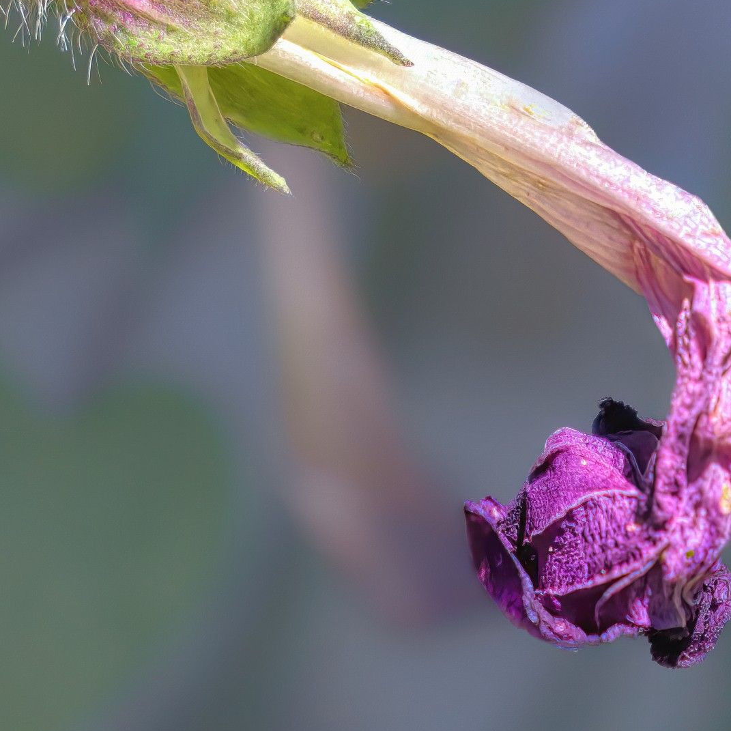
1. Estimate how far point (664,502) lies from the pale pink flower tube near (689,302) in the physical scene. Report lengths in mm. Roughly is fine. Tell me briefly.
About 9 millimeters, straight-line.
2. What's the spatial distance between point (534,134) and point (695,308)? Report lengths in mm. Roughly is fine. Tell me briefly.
Just about 10 millimeters.
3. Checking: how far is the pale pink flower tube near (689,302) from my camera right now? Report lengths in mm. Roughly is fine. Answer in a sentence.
The depth is 66 millimeters.
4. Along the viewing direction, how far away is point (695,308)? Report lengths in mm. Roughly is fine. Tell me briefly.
About 65 millimeters.
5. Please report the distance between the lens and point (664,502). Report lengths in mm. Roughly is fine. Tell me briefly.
64 millimeters, roughly.
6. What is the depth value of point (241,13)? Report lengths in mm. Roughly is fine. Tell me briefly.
Maybe 63 millimeters.
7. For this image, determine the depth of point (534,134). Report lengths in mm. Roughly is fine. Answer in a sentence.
It's 66 millimeters away.
